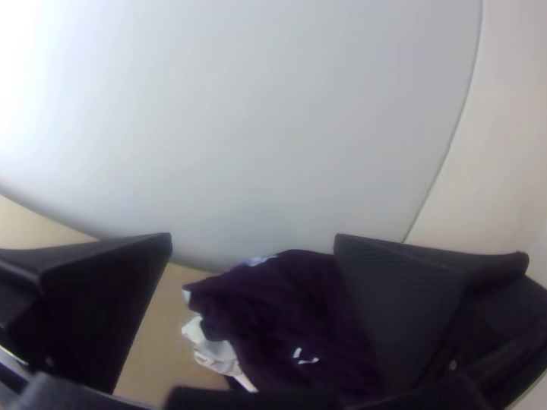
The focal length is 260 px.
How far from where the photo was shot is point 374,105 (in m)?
0.50

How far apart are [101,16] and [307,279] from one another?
63.2 centimetres

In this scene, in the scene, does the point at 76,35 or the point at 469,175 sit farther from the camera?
the point at 469,175

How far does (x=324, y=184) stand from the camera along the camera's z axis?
57.1 cm

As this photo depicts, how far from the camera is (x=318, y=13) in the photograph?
40.0 centimetres

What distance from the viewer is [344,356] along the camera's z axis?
0.24m

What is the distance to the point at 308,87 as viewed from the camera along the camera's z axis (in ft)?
1.54

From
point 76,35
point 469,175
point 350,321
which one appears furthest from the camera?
point 469,175

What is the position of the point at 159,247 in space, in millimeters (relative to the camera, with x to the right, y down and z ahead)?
(-42, 17, 89)

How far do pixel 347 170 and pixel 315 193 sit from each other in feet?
0.29

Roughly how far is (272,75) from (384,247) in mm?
461

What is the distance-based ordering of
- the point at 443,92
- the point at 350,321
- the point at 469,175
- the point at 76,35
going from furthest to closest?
the point at 469,175
the point at 443,92
the point at 76,35
the point at 350,321

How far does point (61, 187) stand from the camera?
52.4 centimetres

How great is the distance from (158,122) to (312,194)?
366 mm

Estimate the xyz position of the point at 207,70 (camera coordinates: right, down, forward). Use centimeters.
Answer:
(-12.3, -25.5, 43.7)

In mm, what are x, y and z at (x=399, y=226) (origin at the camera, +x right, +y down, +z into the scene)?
(342, 66, 652)

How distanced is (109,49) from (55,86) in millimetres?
185

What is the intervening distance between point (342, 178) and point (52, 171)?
73.9cm

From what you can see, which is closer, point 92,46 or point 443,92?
point 92,46

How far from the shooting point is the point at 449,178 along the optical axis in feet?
1.92

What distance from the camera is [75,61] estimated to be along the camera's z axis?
38.5 cm

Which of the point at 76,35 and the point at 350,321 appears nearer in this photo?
the point at 350,321

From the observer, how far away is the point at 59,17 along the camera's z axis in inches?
12.73
